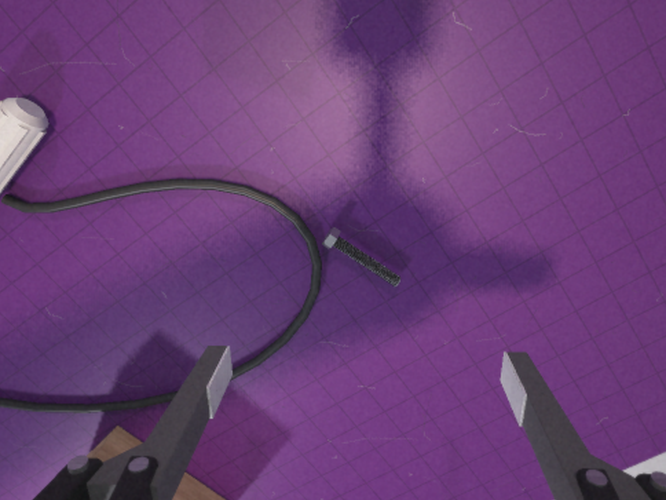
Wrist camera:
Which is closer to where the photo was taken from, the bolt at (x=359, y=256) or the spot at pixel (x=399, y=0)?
The spot at pixel (x=399, y=0).
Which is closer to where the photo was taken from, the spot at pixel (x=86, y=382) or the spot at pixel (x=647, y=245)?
The spot at pixel (x=647, y=245).
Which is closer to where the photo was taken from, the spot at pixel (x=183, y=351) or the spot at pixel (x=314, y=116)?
The spot at pixel (x=314, y=116).
